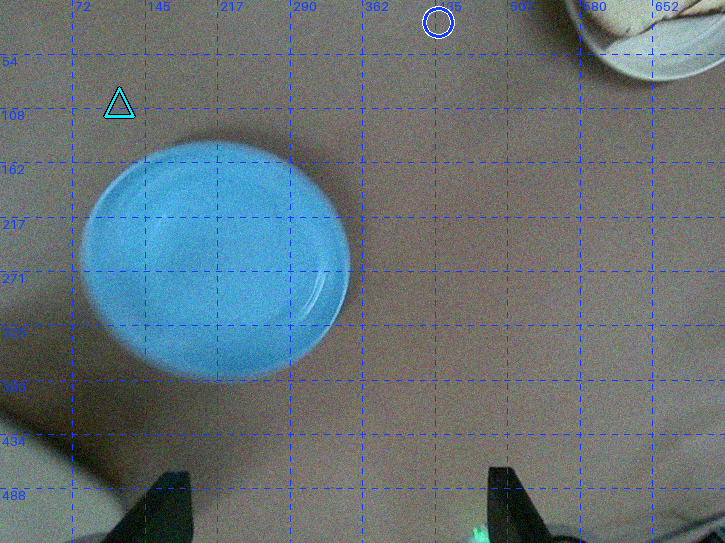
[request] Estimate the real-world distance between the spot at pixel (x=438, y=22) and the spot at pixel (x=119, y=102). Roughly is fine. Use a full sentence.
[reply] The vector from the spot at pixel (x=438, y=22) to the spot at pixel (x=119, y=102) has a length of 235 mm.
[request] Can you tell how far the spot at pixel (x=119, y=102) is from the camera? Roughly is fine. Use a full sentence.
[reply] The picture puts the spot at pixel (x=119, y=102) at a depth of 359 mm.
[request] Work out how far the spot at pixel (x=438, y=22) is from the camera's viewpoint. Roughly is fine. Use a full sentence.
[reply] From the look of it, the spot at pixel (x=438, y=22) is 368 mm from the camera.
